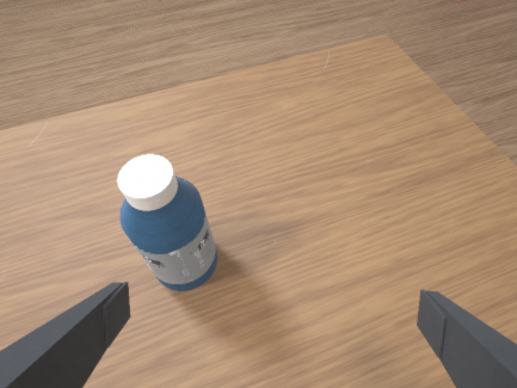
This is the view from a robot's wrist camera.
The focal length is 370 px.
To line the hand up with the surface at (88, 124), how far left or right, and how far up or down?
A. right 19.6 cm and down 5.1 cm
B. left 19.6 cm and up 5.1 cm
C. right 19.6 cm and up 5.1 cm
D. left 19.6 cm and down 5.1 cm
B.
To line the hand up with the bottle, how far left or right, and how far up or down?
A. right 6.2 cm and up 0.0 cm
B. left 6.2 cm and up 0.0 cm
B.
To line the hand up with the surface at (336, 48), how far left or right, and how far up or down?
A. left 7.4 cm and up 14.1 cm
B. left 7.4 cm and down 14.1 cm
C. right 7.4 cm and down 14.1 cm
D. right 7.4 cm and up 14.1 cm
D.
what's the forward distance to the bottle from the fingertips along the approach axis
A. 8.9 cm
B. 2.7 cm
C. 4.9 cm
A.
